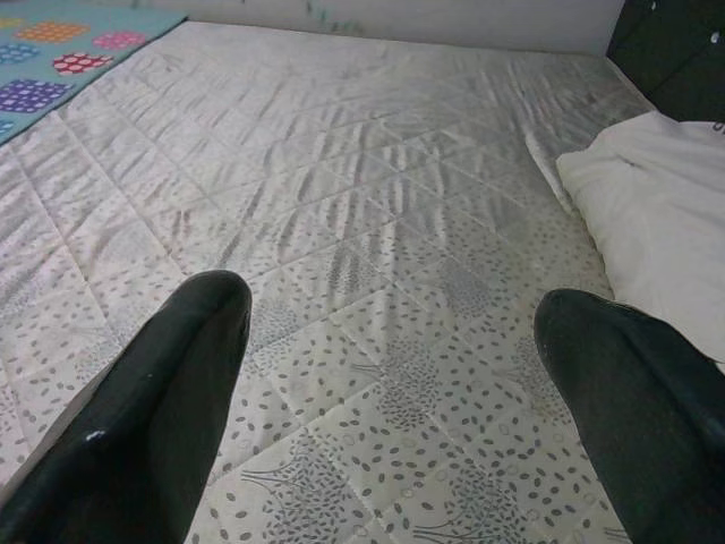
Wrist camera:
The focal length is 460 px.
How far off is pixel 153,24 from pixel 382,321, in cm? Roughly 112.5 centimetres in a straight line.
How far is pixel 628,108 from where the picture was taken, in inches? Pixel 628,108 sits about 38.8 inches away.
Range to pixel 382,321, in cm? Looks like 50.6 centimetres.
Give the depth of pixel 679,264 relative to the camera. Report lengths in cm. 42.8 centimetres or so.
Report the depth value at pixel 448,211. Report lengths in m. Approximately 0.672 metres.
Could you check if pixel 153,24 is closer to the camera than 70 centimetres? No.
